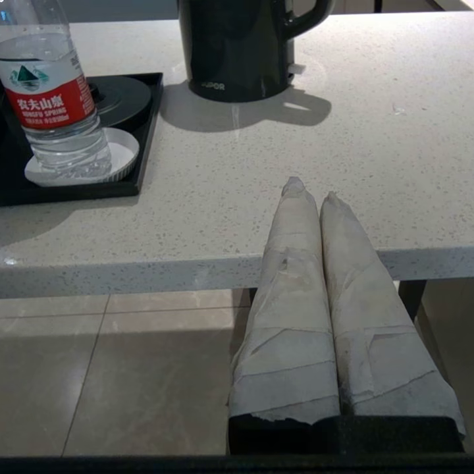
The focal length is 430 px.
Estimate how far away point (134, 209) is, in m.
0.380
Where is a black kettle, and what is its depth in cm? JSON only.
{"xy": [237, 31], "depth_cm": 46.9}
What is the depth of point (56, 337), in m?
1.304
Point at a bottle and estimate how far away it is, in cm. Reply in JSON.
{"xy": [24, 25], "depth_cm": 30.5}
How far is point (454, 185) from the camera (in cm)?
40.5
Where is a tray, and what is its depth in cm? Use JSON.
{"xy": [3, 189], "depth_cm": 39.6}
